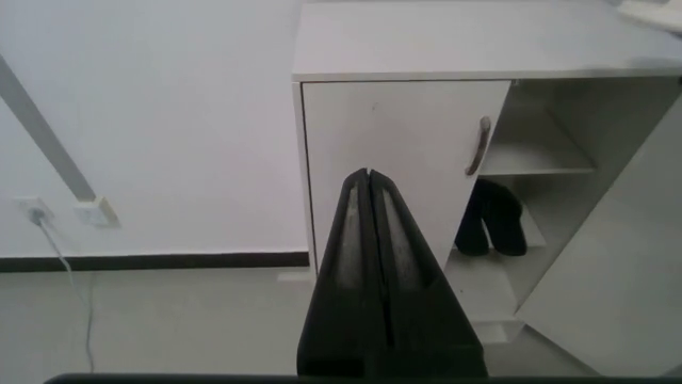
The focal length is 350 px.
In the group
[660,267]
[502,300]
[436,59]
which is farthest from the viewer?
[502,300]

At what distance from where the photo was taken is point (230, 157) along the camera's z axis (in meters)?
0.720

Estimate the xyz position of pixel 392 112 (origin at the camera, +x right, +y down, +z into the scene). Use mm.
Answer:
(56, -89, 370)

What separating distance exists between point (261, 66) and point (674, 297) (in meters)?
0.729

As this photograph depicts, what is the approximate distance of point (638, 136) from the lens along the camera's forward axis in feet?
1.500

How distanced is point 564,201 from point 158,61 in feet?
2.438

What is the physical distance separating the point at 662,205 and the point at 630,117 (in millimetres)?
124

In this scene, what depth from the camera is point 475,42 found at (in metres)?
0.395

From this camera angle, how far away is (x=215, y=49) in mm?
570

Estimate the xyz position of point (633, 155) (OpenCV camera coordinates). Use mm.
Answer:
(396, -55, 464)

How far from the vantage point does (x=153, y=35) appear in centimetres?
55.0

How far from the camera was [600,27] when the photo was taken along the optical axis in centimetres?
44.1

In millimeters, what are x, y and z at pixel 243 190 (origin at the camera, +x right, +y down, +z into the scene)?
(-218, -12, 788)

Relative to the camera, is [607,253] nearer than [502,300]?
Yes

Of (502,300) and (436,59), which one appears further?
(502,300)

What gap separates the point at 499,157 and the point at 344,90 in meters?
0.316

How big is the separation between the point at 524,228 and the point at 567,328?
0.682 feet

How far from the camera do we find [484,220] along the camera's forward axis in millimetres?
716

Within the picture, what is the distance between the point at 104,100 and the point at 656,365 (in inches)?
41.76

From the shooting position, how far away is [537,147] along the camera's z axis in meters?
0.568

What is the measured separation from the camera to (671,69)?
0.353 m

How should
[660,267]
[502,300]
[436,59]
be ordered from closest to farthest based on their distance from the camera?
1. [436,59]
2. [660,267]
3. [502,300]

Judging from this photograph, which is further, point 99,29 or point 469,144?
point 99,29
